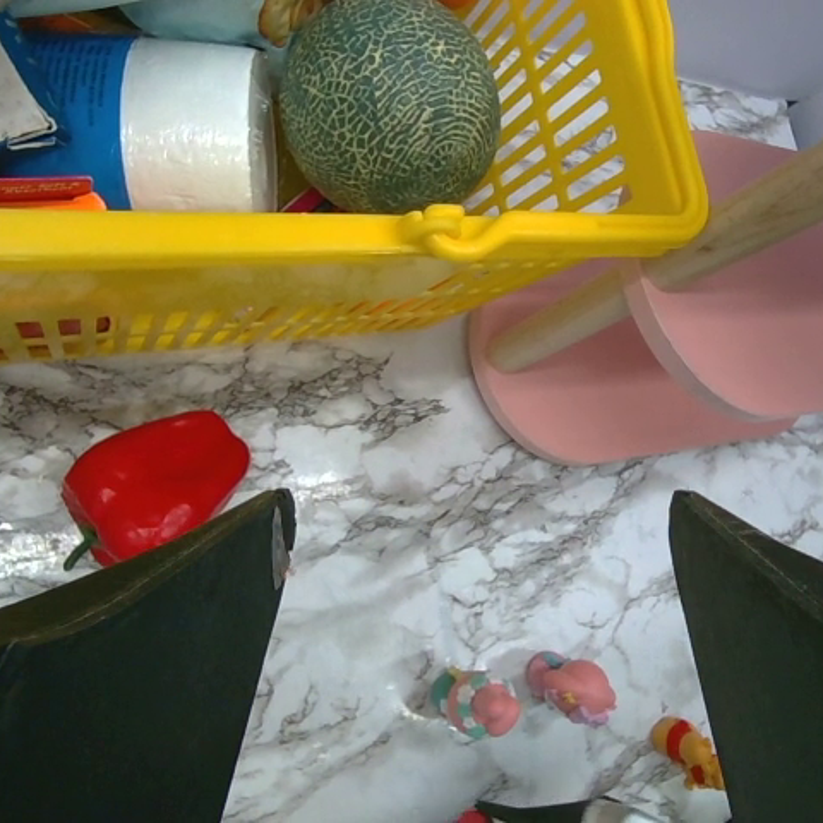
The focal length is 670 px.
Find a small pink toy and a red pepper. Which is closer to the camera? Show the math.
Small pink toy: at (576, 686), depth ~ 44.6 cm
Red pepper: at (165, 475), depth ~ 33.5 cm
Compare the depths: 33.5 < 44.6
Closer to the camera: red pepper
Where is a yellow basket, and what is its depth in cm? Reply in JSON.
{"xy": [177, 299], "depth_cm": 28.5}
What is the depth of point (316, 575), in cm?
42.5
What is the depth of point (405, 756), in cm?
43.1
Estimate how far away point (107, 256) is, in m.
0.187
